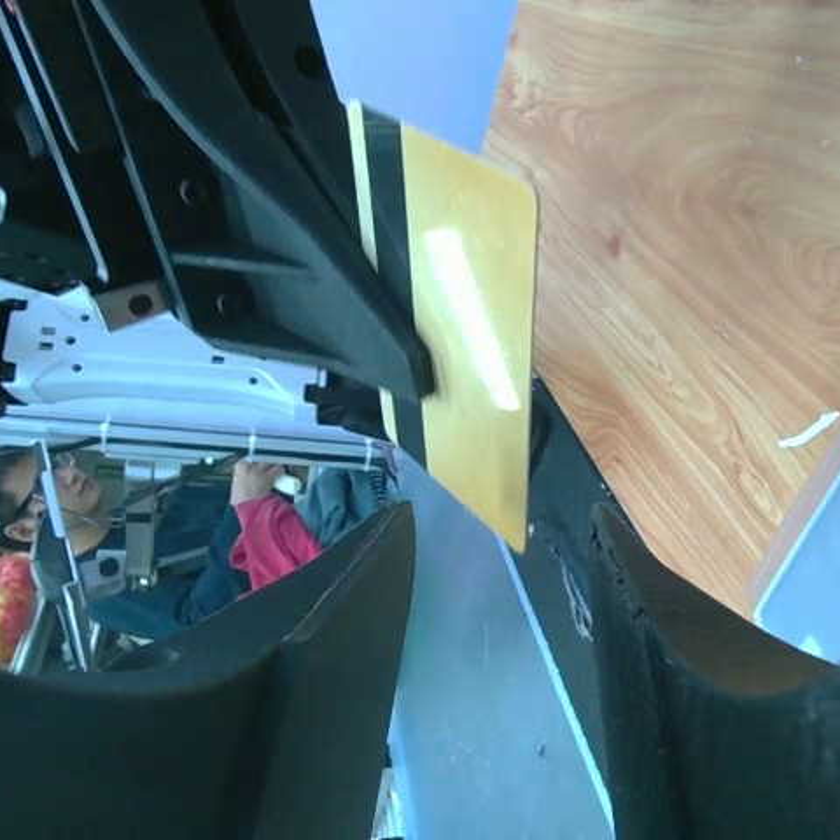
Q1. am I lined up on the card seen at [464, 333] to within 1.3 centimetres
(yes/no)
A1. No.

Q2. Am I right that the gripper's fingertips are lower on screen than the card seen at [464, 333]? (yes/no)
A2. Yes.

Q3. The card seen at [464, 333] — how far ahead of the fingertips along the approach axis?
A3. ~2.7 centimetres.

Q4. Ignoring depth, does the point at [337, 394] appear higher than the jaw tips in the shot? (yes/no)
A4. Yes.

